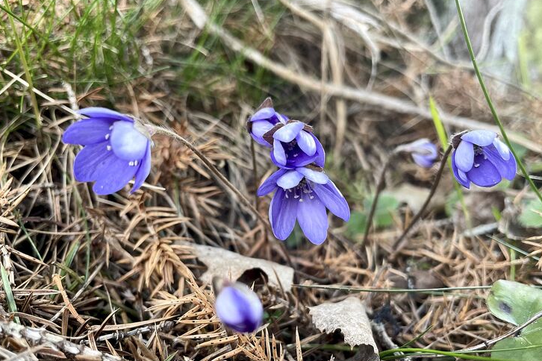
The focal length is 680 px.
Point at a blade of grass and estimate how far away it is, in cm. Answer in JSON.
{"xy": [444, 145], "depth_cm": 25.3}
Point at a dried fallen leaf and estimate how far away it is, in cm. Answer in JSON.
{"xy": [240, 266], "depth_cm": 21.9}
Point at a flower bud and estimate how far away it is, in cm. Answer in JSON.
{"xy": [237, 306], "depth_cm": 16.7}
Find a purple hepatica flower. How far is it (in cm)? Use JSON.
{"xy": [303, 202], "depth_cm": 21.2}
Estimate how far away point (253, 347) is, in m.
0.185
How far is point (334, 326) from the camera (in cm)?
19.7
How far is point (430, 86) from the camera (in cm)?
31.6
